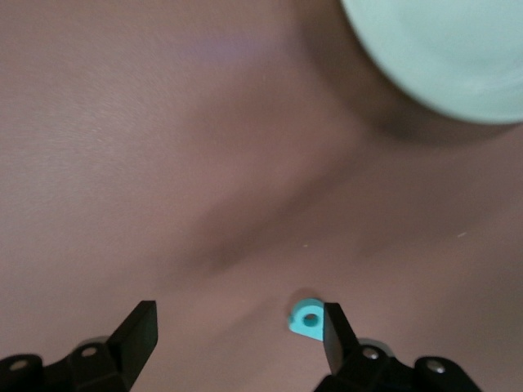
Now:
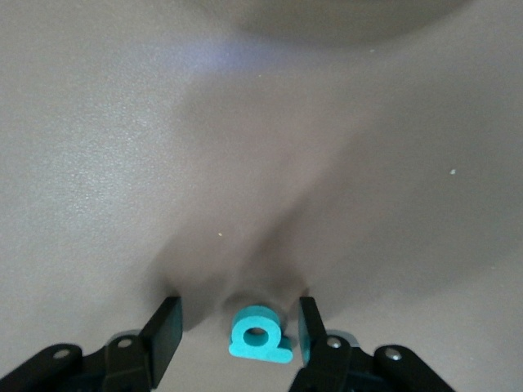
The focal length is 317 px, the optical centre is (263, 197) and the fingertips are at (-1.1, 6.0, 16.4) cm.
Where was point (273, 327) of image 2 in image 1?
[323, 315]
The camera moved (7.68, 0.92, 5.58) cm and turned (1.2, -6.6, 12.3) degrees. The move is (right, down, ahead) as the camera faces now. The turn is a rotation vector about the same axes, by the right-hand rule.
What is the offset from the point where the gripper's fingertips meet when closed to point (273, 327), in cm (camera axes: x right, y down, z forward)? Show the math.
Same point in image 1: (323, 315)
Lens distortion: small
Without the rotation = (323, 315) rotated by (-1.2, 6.6, -12.3) degrees = (388, 307)
Parallax in x = 388 - 273 = 115 px
Pixels from centre = 388 - 263 = 125 px
Depth = (focal length * move right - pixels from centre * move ahead) / parallax = (317 * 7.68 - 125 * 5.58) / 115 = (2434.56 - 697.5) / 115 = 1737.06 / 115 = 15.1 cm
Right of the camera = (x - centre x) * depth / focal length = (273 - 263) * 15.1 / 317 = 0.5 cm
Down from the camera = (y - centre y) * depth / focal length = (327 - 197) * 15.1 / 317 = 6.2 cm
Offset = (right, down, depth) - fingertips = (0.5, 6.2, 15.1) - (-1.1, 6.0, 16.4) = (1.6, 0.2, -1.3) cm
Between the fingers? yes
